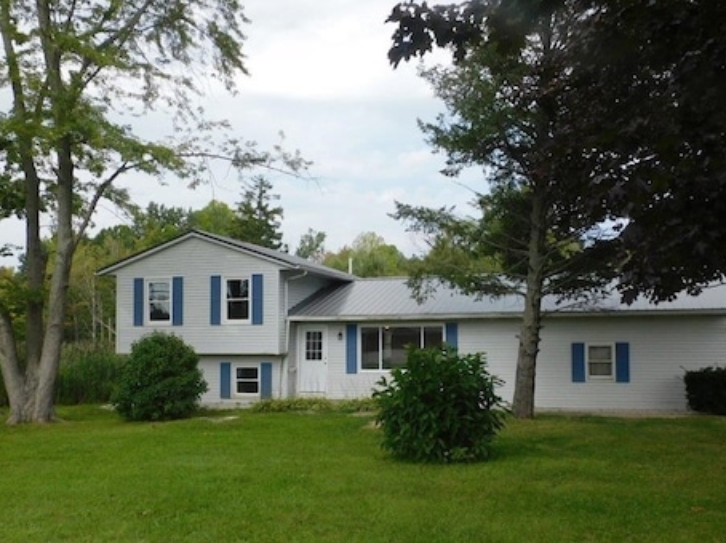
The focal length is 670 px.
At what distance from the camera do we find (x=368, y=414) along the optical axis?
1462 cm

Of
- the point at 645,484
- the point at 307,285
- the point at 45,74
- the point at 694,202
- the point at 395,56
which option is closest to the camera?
the point at 395,56

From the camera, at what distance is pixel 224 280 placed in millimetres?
18387

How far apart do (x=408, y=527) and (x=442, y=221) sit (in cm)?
912

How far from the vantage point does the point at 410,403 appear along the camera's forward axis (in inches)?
333

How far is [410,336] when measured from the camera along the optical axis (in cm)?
1799

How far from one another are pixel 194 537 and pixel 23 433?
910 cm

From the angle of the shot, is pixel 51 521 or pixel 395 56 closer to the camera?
pixel 395 56

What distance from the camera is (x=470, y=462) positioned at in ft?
27.2

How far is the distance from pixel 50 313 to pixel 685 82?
1445cm

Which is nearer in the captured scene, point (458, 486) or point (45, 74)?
point (458, 486)

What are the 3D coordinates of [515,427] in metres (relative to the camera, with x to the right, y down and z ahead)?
(2.80, 2.86, 12.06)

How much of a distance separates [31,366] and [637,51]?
14.5 metres

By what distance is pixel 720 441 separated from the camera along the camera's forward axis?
9.82 metres

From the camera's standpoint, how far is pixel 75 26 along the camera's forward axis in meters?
15.3

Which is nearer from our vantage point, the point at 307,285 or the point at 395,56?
the point at 395,56

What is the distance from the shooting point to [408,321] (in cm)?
1778

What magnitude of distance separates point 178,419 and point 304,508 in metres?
9.84

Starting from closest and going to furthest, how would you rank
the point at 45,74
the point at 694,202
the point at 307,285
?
1. the point at 694,202
2. the point at 45,74
3. the point at 307,285

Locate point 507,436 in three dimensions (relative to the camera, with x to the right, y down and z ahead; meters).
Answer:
(2.35, 2.68, 10.65)

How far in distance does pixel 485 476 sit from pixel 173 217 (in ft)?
153

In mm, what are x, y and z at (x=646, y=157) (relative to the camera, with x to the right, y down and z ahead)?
(2151, -863, 5056)

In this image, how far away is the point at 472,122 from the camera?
12702 mm
